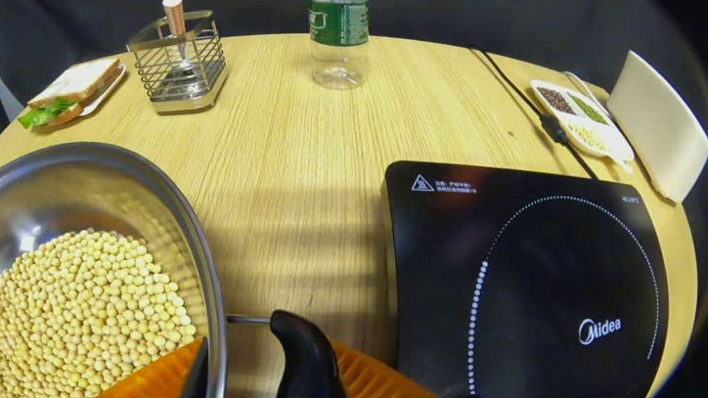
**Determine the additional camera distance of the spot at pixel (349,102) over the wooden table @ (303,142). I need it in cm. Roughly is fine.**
Just about 5 cm.

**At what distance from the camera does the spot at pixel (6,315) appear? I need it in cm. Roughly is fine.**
Looks like 11 cm.

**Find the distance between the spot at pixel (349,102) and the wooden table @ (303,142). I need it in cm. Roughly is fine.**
9 cm or so.

